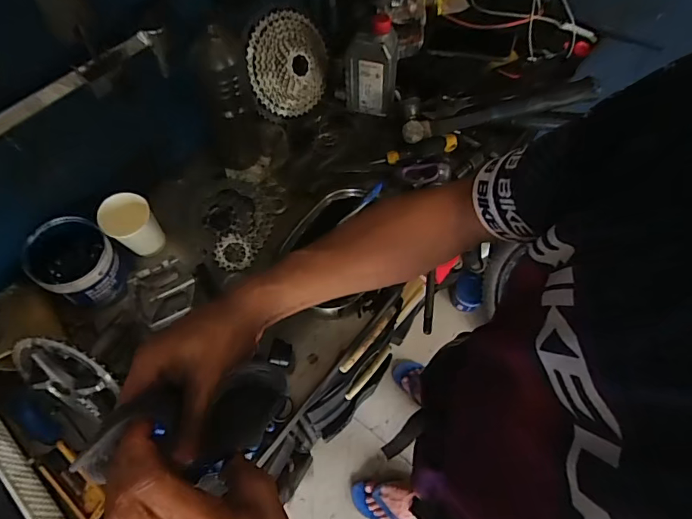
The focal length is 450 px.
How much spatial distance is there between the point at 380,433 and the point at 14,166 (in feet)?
3.822

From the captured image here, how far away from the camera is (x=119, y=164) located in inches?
27.54

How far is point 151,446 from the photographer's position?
269mm

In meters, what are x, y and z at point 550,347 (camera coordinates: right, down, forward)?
(0.133, 0.057, 0.292)

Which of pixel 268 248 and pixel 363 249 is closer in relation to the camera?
pixel 363 249

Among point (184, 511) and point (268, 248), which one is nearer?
point (184, 511)

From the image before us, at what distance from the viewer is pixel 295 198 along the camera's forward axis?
75.1cm

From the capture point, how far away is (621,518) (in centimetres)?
22.8

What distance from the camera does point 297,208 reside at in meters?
0.733

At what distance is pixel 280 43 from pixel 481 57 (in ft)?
1.178

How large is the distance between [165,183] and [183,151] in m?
0.062

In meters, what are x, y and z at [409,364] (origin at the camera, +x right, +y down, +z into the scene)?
(0.206, 0.338, 1.445)

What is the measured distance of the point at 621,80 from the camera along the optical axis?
35.80 inches

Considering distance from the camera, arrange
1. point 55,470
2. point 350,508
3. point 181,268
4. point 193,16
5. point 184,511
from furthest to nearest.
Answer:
point 350,508
point 181,268
point 193,16
point 55,470
point 184,511

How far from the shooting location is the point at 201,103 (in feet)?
2.363

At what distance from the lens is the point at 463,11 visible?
2.819ft

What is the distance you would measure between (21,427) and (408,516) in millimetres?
1022

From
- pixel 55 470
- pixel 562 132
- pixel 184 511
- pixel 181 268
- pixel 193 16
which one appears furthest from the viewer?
pixel 181 268

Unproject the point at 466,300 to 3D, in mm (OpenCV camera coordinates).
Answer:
(403, 138, 1499)

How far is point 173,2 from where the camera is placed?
1.906 feet

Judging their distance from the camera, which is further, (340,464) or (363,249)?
(340,464)

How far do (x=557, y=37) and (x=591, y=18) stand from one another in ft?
0.216

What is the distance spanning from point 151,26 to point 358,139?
0.367 m
